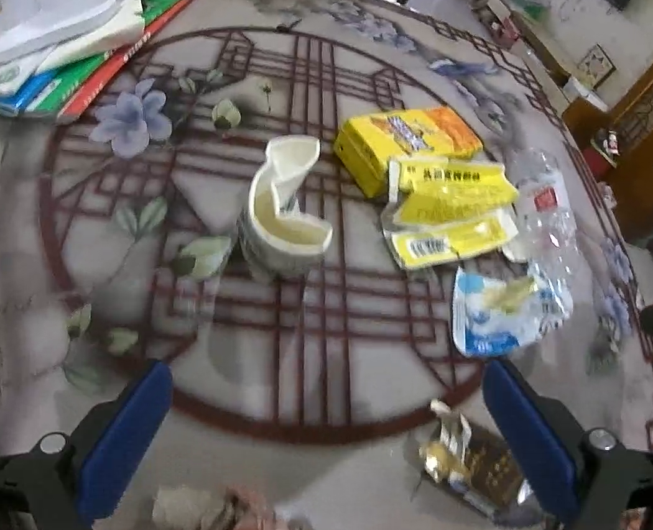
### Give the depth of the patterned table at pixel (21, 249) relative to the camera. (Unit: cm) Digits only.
19.0

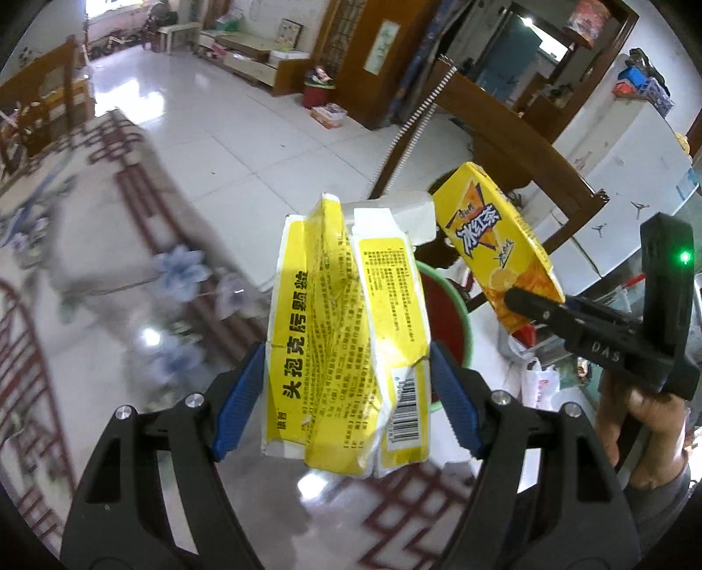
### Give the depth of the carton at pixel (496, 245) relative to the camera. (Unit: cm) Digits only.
18.0

